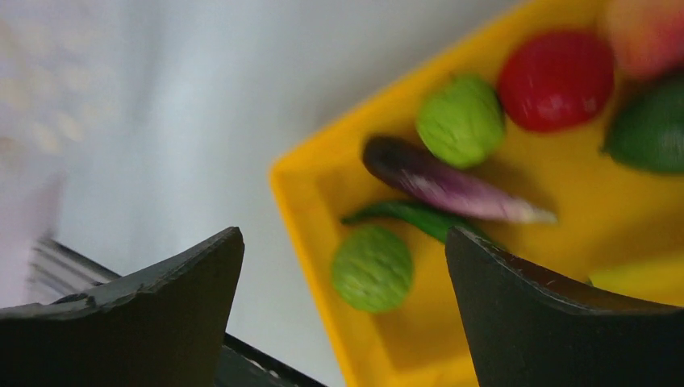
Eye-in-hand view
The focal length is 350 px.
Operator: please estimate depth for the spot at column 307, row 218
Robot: Around 0.338 m.
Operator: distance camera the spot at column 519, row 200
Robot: I'd say 0.273 m.
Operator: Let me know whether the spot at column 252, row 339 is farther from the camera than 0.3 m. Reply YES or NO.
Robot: YES
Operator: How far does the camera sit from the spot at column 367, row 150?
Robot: The depth is 0.316 m.
